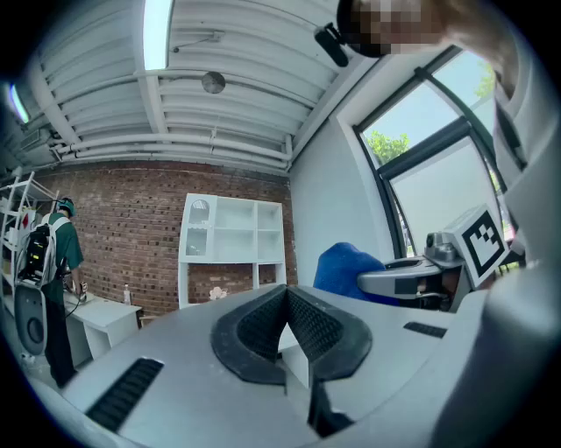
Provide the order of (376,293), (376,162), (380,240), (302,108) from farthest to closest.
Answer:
(302,108) > (376,162) > (380,240) > (376,293)

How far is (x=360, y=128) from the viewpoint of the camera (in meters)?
1.117

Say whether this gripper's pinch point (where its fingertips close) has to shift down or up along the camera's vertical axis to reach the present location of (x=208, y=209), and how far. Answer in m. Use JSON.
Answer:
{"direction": "up", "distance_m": 0.170}

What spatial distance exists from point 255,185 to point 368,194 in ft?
4.552

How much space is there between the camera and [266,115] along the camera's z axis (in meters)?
1.334

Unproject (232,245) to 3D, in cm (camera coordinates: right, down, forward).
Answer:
(-55.2, 25.5, 136.5)

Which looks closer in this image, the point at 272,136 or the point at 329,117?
the point at 329,117

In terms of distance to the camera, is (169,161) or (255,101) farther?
(169,161)

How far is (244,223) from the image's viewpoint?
1490 mm

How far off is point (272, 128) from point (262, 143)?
0.272 meters

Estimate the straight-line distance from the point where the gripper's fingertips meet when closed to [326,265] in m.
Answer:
0.090

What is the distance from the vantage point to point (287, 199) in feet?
6.272

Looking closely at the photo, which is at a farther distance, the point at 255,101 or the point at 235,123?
the point at 235,123

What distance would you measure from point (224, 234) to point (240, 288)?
0.620 meters

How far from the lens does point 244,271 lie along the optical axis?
1408mm

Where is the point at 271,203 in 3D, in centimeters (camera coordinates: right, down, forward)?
(-13.5, -20.4, 142.8)

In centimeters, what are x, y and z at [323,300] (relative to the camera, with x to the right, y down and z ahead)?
(2.7, 5.3, 7.9)

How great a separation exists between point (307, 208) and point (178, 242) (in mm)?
1516

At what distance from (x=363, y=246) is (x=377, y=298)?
0.881m

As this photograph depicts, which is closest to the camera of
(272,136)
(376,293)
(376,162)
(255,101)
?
(376,293)

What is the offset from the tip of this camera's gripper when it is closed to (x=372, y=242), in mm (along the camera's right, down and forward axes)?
(608, 92, 705)

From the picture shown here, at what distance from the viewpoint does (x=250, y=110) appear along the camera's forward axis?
4.137 feet

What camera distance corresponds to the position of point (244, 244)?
1422 millimetres

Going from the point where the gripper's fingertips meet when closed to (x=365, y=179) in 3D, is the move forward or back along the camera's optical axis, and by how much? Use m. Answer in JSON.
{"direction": "forward", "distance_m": 0.785}

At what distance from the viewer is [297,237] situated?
1.717 meters

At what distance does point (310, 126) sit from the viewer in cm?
132.4

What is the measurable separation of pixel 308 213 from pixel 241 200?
76.9 cm
